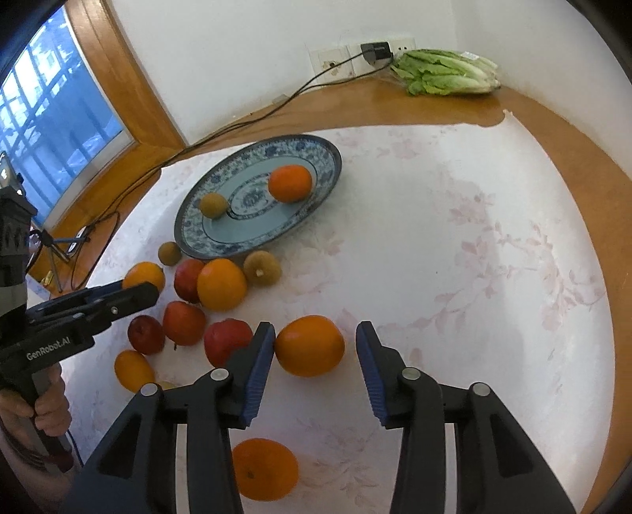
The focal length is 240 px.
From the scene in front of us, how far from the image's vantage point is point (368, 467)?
90 mm

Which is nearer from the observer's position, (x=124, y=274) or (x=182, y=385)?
(x=182, y=385)

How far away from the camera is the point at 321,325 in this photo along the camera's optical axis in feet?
0.36

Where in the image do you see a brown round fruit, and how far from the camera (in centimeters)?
(213, 205), 20.9 centimeters

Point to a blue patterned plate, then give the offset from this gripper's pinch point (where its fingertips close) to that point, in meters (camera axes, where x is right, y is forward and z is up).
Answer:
(328, 174), offset (0.009, 0.072, 0.115)

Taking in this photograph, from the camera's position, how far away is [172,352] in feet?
0.51

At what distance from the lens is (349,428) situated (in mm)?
105

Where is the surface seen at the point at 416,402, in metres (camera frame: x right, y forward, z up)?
(0.030, 0.061, -0.041)

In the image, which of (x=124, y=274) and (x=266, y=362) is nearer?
(x=266, y=362)

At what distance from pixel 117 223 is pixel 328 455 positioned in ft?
1.72

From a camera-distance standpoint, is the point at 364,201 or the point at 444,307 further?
the point at 364,201

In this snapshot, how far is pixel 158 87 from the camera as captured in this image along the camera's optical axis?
328 millimetres

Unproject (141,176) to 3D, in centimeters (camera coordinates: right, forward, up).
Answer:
(-41.7, 44.3, 21.0)

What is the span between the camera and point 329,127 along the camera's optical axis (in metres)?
0.30

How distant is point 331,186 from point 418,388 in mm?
153

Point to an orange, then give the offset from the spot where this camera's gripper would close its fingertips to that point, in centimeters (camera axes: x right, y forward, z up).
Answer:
(309, 345), offset (-0.4, -2.5, 0.1)

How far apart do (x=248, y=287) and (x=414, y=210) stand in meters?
0.13

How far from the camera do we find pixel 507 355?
96 mm

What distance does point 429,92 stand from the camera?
11.95 inches

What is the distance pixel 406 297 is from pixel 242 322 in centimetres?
9.6
